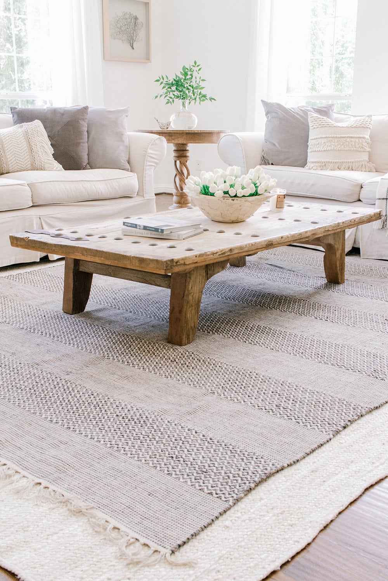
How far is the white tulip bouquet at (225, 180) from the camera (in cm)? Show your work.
Endpoints: (185, 183), (276, 181)
Actual size ~ 37.4 cm
Apparent size = sqrt((276 - 185)**2 + (183 - 181)**2) = 91 px
Focal length ~ 590 px
Distance from the camera = focal length * actual size / apparent size = 590 * 37.4 / 91 = 242.5 cm
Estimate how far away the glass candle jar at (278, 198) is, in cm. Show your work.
Endpoints: (278, 188), (276, 211)
Actual size ~ 11.2 cm
Apparent size = sqrt((278 - 276)**2 + (211 - 188)**2) = 23 px
Distance from the camera = focal length * actual size / apparent size = 590 * 11.2 / 23 = 287.3 cm
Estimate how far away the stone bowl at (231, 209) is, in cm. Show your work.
Endpoints: (190, 195), (272, 196)
Actual size ~ 33.5 cm
Apparent size = sqrt((272 - 190)**2 + (196 - 195)**2) = 82 px
Distance from the camera = focal length * actual size / apparent size = 590 * 33.5 / 82 = 241.0 cm
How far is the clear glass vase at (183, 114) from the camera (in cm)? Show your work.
Endpoints: (183, 100), (183, 130)
Actual size ~ 24.3 cm
Apparent size = 130 - 100 = 30 px
Distance from the camera = focal length * actual size / apparent size = 590 * 24.3 / 30 = 477.9 cm
